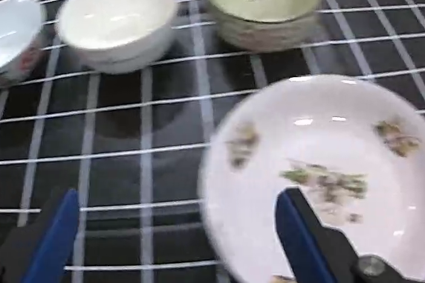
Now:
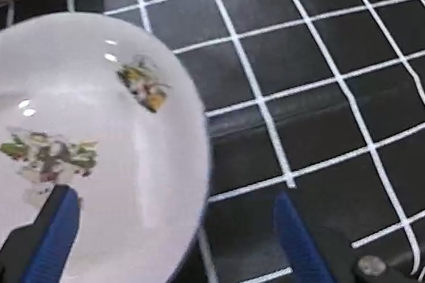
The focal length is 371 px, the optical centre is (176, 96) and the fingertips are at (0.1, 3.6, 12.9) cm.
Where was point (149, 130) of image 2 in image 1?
[401, 171]
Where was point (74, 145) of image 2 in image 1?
[348, 176]
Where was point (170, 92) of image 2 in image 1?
[421, 143]
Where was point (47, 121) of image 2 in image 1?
[322, 156]
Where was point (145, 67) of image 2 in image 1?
[399, 124]
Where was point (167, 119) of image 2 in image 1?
[416, 164]
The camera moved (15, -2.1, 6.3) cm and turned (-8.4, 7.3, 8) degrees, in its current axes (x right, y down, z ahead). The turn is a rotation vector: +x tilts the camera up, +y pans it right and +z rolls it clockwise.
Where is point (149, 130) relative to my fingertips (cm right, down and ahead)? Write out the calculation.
In image 1: (401, 171)
Lens distortion: too large to triangulate
Depth by eye ≈ 19.0 cm
Right of the camera = (x - centre x) × depth / focal length = (149 - 176) × 19.0 / 371 = -1.4 cm
Down from the camera = (y - centre y) × depth / focal length = (130 - 96) × 19.0 / 371 = 1.7 cm
From the fingertips = (right, down, depth) - fingertips = (-1.4, 1.7, 19.0) - (0.1, 3.6, 12.9) = (-1.5, -1.9, 6.1) cm
Would closing now pinch that exact spot? no
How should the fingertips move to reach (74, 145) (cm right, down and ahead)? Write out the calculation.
In image 1: (348, 176)
Lens distortion: too large to triangulate
Depth by eye ≈ 19.4 cm
Right of the camera ≈ -5.5 cm
Down from the camera ≈ 2.6 cm
From the fingertips = (right, down, depth) - fingertips = (-5.5, 2.6, 19.4) - (0.1, 3.6, 12.9) = (-5.6, -1.0, 6.5) cm
Would closing now pinch that exact spot? no
